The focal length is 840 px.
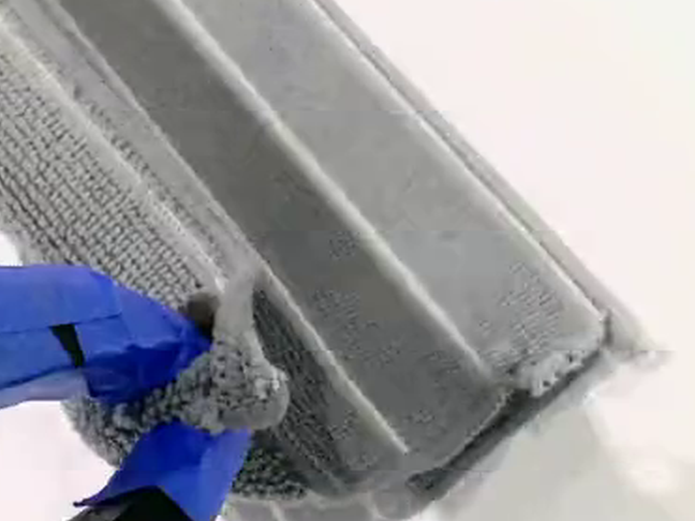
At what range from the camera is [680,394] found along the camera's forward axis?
0.195 meters

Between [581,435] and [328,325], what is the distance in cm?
8.4

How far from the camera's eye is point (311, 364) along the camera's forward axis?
6.02 inches

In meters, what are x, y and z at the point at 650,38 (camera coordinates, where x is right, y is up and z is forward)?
(0.065, 0.048, 0.188)

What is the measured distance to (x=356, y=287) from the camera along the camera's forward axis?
15.5 centimetres

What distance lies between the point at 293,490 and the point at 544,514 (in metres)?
0.087

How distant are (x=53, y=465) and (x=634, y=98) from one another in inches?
8.91

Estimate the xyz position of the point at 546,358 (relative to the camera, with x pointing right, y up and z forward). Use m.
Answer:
(0.036, -0.018, 0.154)

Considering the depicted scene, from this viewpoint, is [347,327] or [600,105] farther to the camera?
[600,105]

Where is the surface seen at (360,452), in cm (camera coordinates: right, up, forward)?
(0.2, -3.5, 15.1)

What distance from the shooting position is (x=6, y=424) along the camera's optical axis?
305mm

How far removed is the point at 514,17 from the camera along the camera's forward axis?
7.87 inches

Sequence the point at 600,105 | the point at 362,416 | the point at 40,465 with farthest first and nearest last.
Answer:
the point at 40,465 → the point at 600,105 → the point at 362,416

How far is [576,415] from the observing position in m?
0.206

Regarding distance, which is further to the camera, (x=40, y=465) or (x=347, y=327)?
(x=40, y=465)

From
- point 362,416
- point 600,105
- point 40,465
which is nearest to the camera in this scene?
point 362,416

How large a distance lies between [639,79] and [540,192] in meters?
0.032

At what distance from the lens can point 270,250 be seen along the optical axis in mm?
156

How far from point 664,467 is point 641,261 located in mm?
48

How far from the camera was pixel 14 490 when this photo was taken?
309mm

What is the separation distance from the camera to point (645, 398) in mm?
198

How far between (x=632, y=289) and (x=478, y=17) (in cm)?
7.2

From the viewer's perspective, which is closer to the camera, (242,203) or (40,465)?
(242,203)
